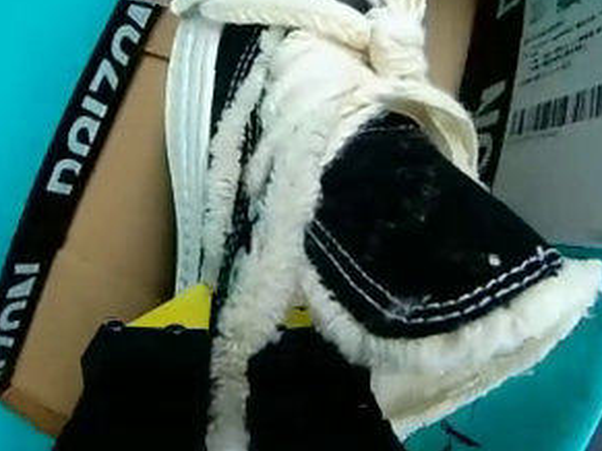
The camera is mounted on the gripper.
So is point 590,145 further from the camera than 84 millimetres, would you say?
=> yes
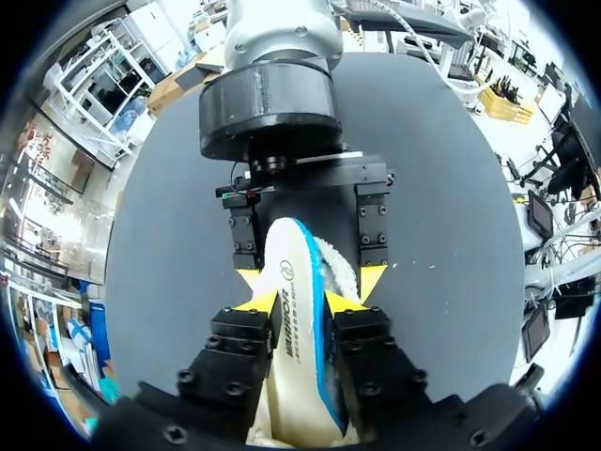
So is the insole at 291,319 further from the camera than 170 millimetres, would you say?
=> no
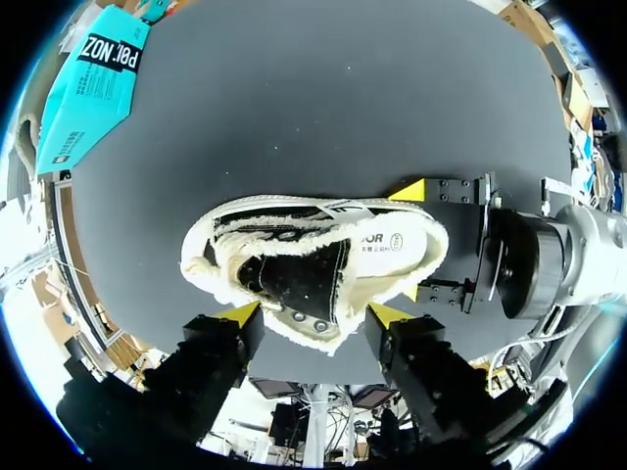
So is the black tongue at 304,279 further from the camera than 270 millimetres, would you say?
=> no
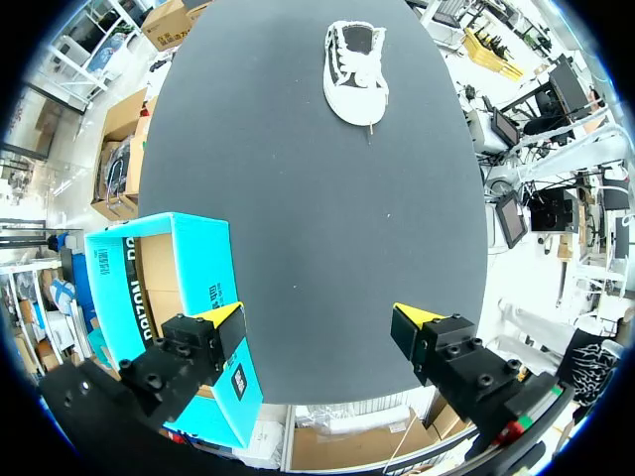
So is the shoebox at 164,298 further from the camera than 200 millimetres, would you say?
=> yes
